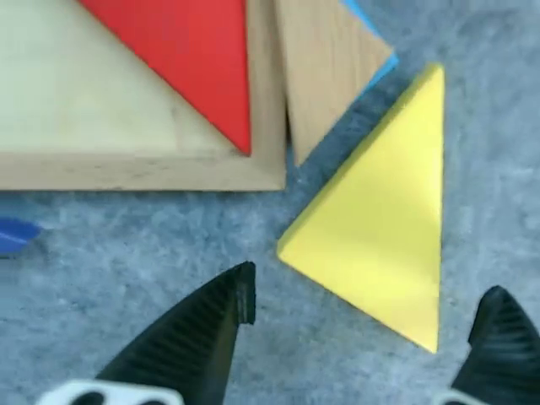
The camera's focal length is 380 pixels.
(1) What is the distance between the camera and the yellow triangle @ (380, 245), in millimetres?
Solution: It's about 114 mm away.
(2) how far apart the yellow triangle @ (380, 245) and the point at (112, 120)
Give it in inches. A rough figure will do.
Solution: 3 in or so.
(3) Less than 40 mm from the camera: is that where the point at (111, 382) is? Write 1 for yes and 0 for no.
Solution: 0
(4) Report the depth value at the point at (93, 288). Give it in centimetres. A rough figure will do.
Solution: Roughly 13 cm from the viewpoint.
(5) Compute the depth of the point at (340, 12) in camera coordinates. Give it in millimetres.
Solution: It's about 88 mm away.
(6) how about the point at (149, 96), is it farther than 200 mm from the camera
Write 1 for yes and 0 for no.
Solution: 0
